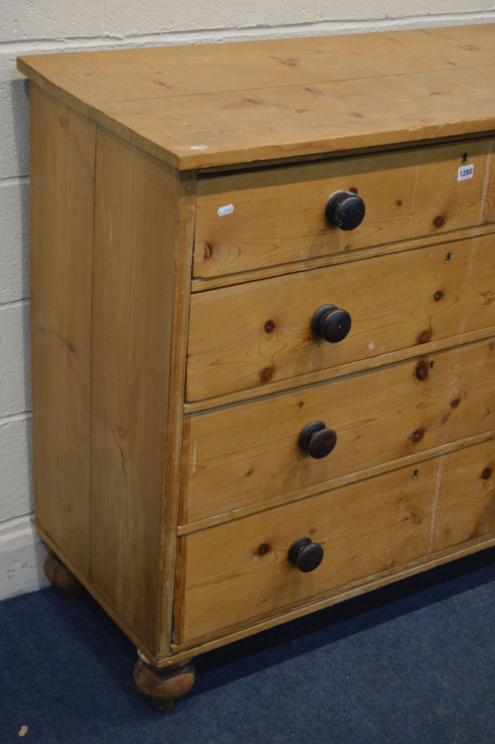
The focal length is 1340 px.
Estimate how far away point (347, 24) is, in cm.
271.9
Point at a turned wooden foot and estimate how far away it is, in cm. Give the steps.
Location: (163, 682)
Edge pixels: (135, 683), (194, 681)
Apparent size = √((194 - 135)² + (683 - 681)²) = 59 px
True size ≈ 10.5 cm
Distance from the camera = focal length × true size / apparent size = 1340 × 10.5 / 59 = 238.5 cm
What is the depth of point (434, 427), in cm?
249.8
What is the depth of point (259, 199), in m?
2.06
